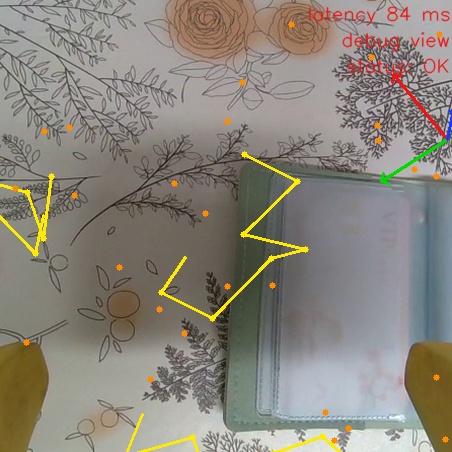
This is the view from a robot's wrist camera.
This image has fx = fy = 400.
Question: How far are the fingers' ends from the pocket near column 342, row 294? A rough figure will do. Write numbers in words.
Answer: eight centimetres

